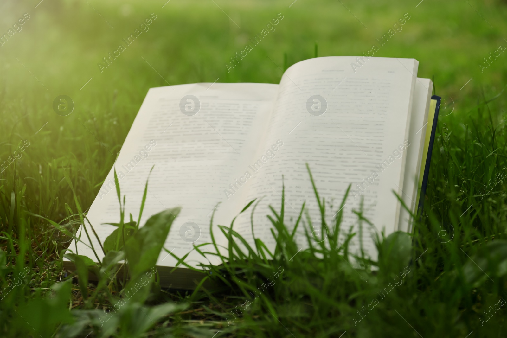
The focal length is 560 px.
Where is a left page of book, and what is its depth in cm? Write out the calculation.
Location: (184, 160)
Edge pixels: (95, 259), (251, 83)
Span in the image = sqrt((251 - 95)**2 + (259 - 83)**2) = 235 px
Physical span ~ 19.3 cm
Distance = focal length * physical span / span in the image = 560 * 19.3 / 235 = 46.0 cm
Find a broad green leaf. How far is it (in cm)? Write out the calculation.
Location: (149, 241)
Edge pixels: (130, 273), (174, 207)
Span in the image = sqrt((174 - 130)**2 + (273 - 207)**2) = 79 px
Physical span ~ 4.9 cm
Distance = focal length * physical span / span in the image = 560 * 4.9 / 79 = 34.7 cm
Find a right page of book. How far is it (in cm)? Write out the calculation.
Location: (336, 146)
Edge pixels: (271, 246), (379, 58)
Span in the image = sqrt((379 - 271)**2 + (246 - 58)**2) = 217 px
Physical span ~ 15.9 cm
Distance = focal length * physical span / span in the image = 560 * 15.9 / 217 = 41.0 cm
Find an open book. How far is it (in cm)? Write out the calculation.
Location: (275, 145)
Edge pixels: (100, 190), (434, 119)
Span in the image = sqrt((434 - 100)**2 + (190 - 119)**2) = 341 px
Physical span ~ 26.0 cm
Distance = focal length * physical span / span in the image = 560 * 26.0 / 341 = 42.7 cm
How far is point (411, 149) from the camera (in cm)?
39.9
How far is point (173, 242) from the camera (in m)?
0.395
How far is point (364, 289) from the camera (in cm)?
32.0
